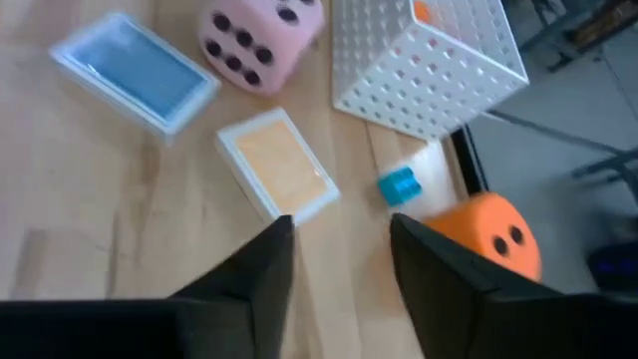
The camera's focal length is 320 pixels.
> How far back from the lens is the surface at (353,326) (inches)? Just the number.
10.2
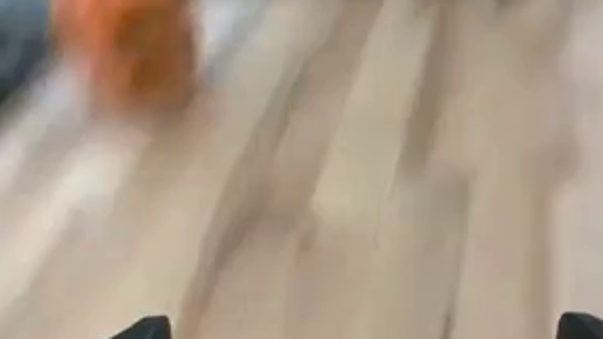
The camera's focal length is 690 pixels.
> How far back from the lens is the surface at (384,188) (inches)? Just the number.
15.6
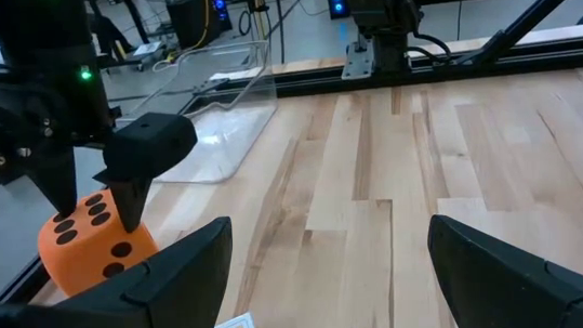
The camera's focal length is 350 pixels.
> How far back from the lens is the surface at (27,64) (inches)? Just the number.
9.0
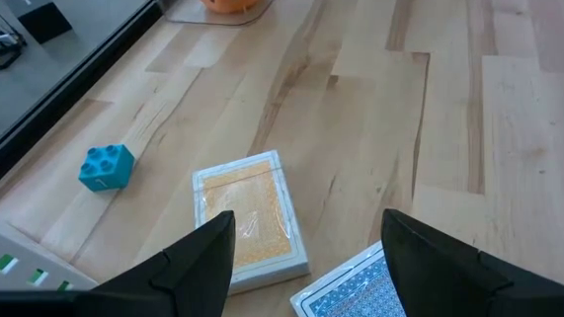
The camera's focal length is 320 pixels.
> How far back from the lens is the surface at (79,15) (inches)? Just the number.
105.2
